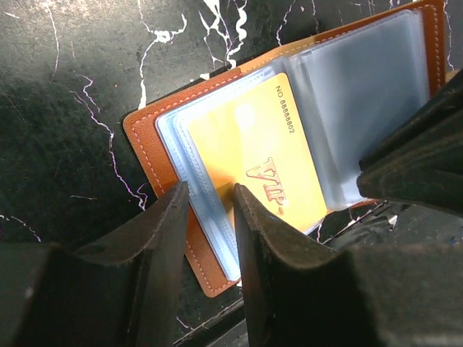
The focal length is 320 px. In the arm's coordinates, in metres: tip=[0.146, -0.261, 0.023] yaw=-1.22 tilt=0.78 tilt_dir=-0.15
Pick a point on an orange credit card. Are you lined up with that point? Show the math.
Orange credit card: at (249, 141)
Spot straight below the gripper: (209, 191)
Error right in the picture ≈ 0.019 m
Error up in the picture ≈ 0.024 m
Picture right, in the arm's axes = (cos(yaw), sin(yaw)) = (cos(-1.22), sin(-1.22)) = (0.344, -0.939)
Picture up, in the arm's axes = (-sin(yaw), cos(yaw)) = (0.939, 0.344)
Move = error right · picture right + error up · picture up = 0.019 · (0.344, -0.939) + 0.024 · (0.939, 0.344) = (0.029, -0.010) m
Goal = tip + move = (0.146, -0.261) + (0.029, -0.010) = (0.175, -0.271) m
Length of the move = √(0.029² + (-0.010)²) = 0.031 m
Lined up (within 0.02 m)? 0.031 ≥ 0.02, so no
